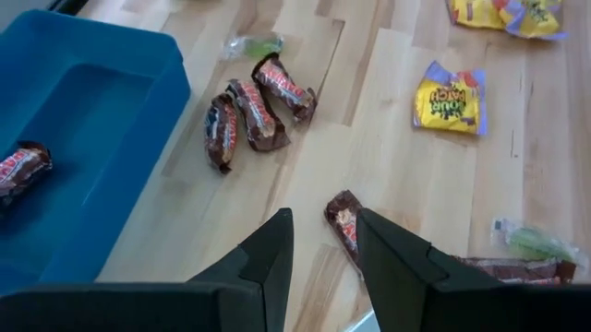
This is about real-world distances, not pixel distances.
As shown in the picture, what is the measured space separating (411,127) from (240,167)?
0.186 metres

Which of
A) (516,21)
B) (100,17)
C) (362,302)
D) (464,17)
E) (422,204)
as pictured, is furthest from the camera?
(100,17)

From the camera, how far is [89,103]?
0.348 m

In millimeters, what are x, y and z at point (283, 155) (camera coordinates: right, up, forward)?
(-15, 14, 312)

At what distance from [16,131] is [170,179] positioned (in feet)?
0.631

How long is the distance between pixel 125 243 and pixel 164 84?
156mm

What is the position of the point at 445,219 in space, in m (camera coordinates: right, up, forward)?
(0.138, -0.047, 0.279)

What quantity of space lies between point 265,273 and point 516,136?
0.348 m

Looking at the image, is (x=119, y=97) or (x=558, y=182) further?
(x=119, y=97)

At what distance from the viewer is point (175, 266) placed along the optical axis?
0.887 feet

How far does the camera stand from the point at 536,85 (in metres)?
0.337

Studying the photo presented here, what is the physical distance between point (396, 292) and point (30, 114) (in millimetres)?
435

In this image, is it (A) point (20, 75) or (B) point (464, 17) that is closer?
(A) point (20, 75)

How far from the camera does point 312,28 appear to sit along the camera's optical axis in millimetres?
384

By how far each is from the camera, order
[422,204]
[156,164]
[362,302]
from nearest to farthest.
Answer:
[362,302]
[422,204]
[156,164]

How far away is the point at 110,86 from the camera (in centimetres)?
35.6

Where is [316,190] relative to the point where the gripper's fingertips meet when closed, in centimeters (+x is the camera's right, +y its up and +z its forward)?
(0.8, -0.2, 18.6)

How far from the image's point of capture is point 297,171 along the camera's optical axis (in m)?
0.304

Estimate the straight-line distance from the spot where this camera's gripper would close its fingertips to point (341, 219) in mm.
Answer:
162

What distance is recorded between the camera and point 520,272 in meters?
0.238

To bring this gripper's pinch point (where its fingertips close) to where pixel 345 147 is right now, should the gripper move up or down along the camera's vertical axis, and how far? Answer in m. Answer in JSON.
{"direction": "up", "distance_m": 0.042}

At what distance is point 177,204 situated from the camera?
294 mm

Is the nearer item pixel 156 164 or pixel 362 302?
pixel 362 302

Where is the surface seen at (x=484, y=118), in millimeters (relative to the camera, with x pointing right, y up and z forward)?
(195, 53, 311)

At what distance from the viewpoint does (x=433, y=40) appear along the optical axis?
0.370 m

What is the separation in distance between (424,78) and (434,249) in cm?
29.9

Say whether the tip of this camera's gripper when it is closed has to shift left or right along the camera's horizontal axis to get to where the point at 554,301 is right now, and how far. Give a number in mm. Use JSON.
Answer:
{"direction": "right", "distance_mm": 20}
